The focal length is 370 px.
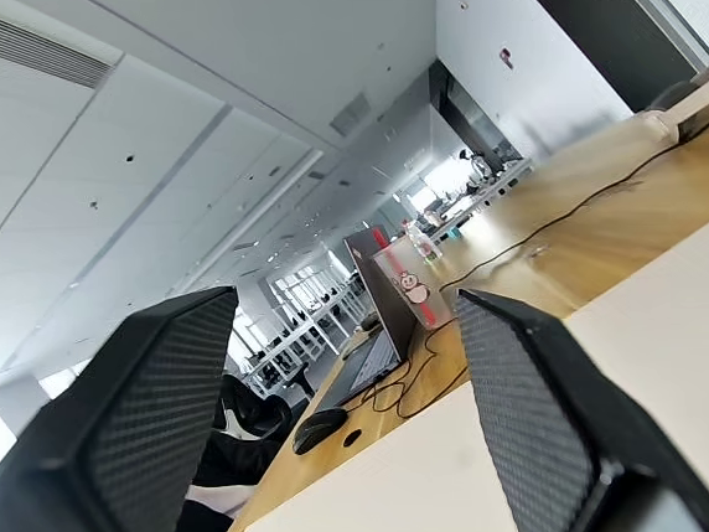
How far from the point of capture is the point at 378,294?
2.148ft

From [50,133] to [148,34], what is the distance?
77.8 cm

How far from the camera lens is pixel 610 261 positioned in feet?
1.42

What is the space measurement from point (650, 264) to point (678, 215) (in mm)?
110

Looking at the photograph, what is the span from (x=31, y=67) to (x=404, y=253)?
6.856 feet

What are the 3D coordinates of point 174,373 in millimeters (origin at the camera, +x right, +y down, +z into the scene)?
(-34, 20, 70)

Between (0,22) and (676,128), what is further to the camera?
(0,22)

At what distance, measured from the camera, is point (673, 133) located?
0.57 metres

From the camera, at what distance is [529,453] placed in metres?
0.06

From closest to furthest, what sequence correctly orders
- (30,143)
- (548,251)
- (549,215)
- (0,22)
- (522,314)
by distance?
(522,314), (548,251), (549,215), (0,22), (30,143)

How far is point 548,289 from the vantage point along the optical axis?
0.48 meters

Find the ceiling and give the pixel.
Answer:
(143, 87)

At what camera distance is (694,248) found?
325mm

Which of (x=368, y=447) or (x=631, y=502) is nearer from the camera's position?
(x=631, y=502)

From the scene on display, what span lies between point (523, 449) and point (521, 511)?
0.48 inches

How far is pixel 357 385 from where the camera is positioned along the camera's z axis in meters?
0.70

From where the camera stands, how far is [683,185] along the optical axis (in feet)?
1.52

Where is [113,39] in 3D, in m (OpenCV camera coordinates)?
(-1.146, -1.078, 1.820)
